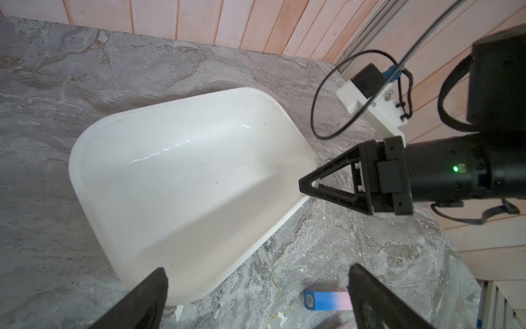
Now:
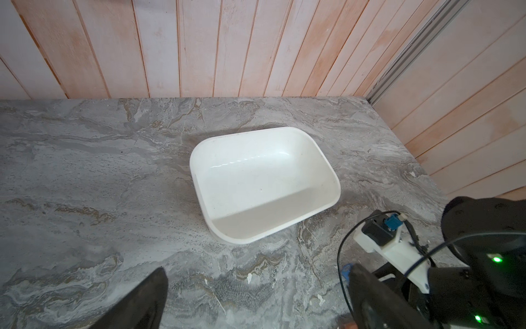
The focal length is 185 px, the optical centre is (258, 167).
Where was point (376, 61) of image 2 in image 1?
[351, 18]
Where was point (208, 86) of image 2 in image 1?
[122, 15]
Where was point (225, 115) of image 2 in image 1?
[151, 63]
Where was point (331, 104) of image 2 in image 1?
[299, 66]
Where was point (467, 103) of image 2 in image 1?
[434, 76]
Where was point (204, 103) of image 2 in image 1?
[114, 40]
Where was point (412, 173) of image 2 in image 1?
hidden
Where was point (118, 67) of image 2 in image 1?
out of view
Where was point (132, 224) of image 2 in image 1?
out of view
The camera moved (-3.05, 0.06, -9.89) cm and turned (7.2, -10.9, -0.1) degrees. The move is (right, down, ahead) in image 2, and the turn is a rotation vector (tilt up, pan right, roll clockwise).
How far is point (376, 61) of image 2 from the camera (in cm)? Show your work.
In image 1: (351, 18)
Lens distortion: small, but non-square pixels can throw off triangulation
Depth ≈ 58.9 cm
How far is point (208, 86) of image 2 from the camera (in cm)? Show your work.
In image 1: (122, 15)
Lens distortion: small, but non-square pixels can throw off triangulation
Depth ≈ 43.9 cm
